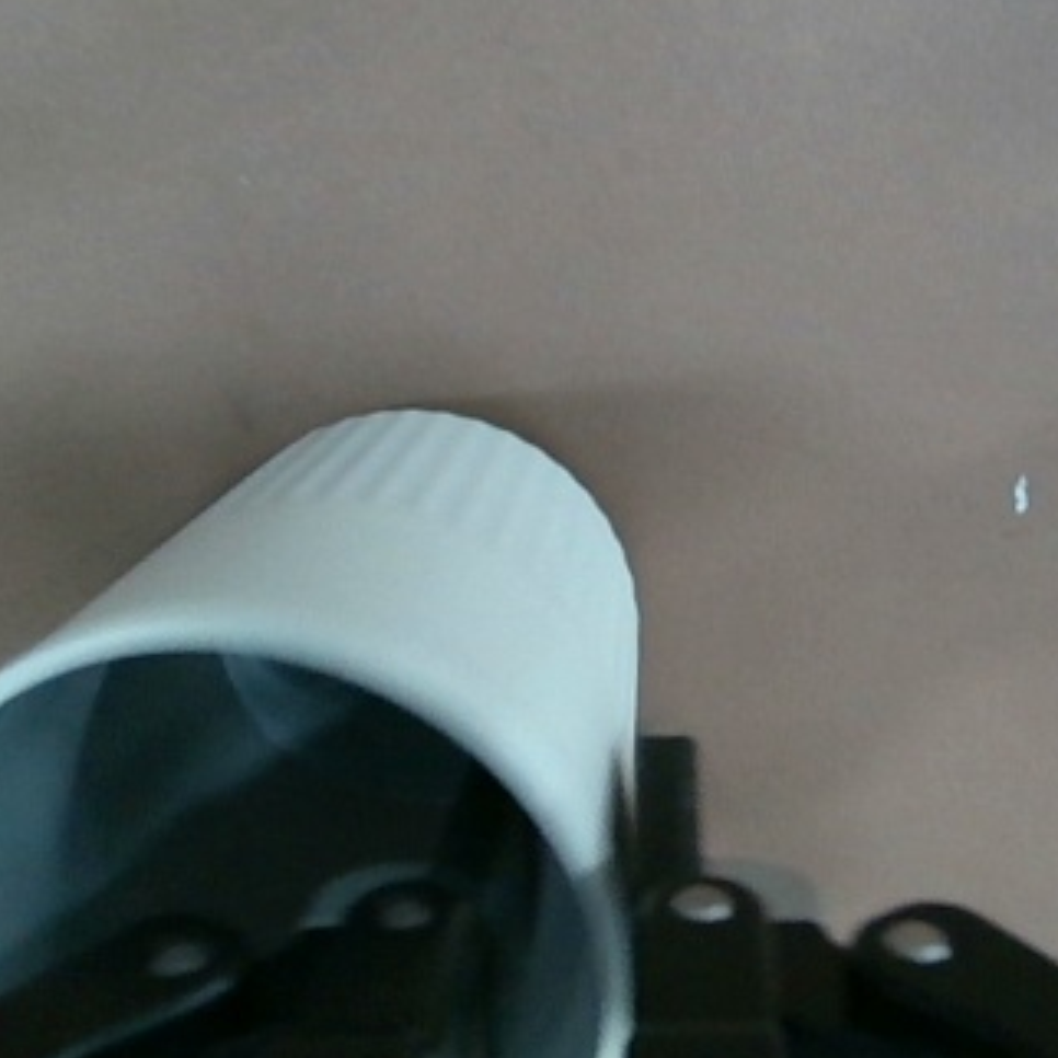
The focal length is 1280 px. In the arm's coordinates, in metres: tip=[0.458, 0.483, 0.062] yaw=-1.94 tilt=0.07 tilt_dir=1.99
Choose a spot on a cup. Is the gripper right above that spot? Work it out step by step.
Cup: at (379, 632)
Where the gripper would land: (585, 806)
Offset right in the picture ≈ -0.018 m
Offset up in the picture ≈ 0.035 m
Picture right, in the arm's axes = (cos(yaw), sin(yaw)) = (cos(-1.94), sin(-1.94)) = (-0.361, -0.933)
Picture up, in the arm's axes = (-sin(yaw), cos(yaw)) = (0.933, -0.361)
Move = offset right · picture right + offset up · picture up = -0.018 · (-0.361, -0.933) + 0.035 · (0.933, -0.361) = (0.039, 0.004) m
Goal = tip + move = (0.458, 0.483) + (0.039, 0.004) = (0.497, 0.487) m
Distance to move = √(0.039² + 0.004²) = 0.039 m
Lined up (within 0.02 m)? 0.039 ≥ 0.02, so no
